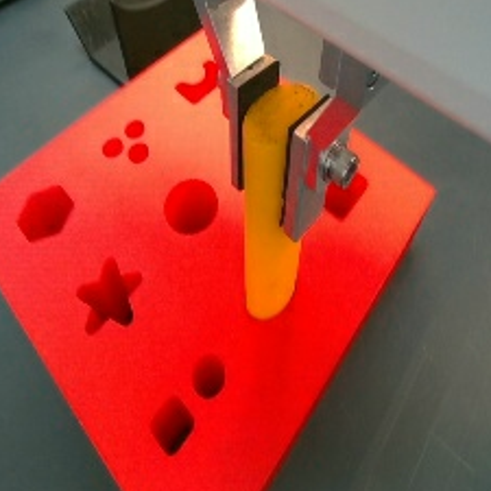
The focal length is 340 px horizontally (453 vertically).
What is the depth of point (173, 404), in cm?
17.7
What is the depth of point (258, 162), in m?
0.128
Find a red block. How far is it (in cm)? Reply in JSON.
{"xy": [132, 300], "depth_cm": 19.6}
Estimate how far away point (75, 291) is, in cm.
19.7
